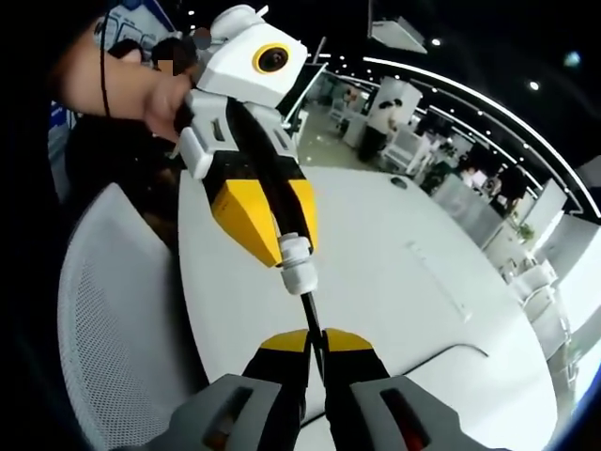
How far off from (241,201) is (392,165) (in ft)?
10.133

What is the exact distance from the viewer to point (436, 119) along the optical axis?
8.117ft

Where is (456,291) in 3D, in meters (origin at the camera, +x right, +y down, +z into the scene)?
(0.447, 0.177, 0.465)

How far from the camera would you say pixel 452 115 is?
374.0cm

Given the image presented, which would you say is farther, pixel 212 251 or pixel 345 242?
pixel 345 242

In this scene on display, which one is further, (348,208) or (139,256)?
(348,208)

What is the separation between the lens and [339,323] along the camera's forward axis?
0.314m

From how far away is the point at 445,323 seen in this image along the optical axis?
0.366 m

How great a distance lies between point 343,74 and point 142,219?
6.254 meters

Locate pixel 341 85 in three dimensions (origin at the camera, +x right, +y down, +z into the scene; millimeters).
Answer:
(831, -3912, 4167)

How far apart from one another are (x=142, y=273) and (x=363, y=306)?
0.403m

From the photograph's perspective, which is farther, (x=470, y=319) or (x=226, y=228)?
(x=470, y=319)

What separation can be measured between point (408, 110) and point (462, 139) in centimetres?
165.9

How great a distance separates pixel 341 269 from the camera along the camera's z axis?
407 millimetres

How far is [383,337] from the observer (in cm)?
31.0

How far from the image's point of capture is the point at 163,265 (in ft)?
0.965

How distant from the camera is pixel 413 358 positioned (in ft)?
0.940

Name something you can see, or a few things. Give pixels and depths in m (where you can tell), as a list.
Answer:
- cable (310,315)
- gland (298,262): 0.104 m
